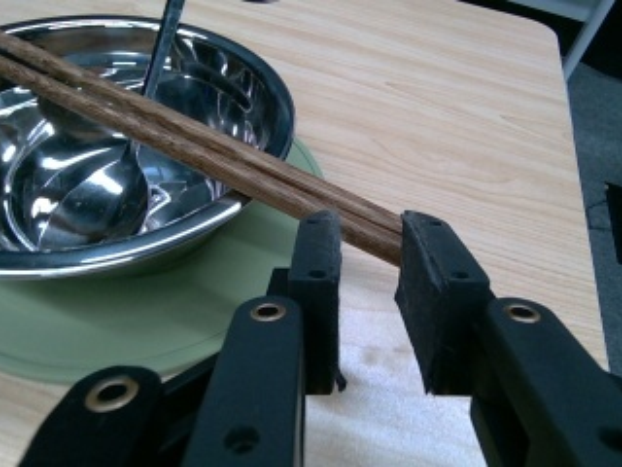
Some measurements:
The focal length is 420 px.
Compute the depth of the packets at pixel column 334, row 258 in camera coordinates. I don't see any packets in this image.
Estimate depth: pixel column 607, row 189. 120.5 cm.
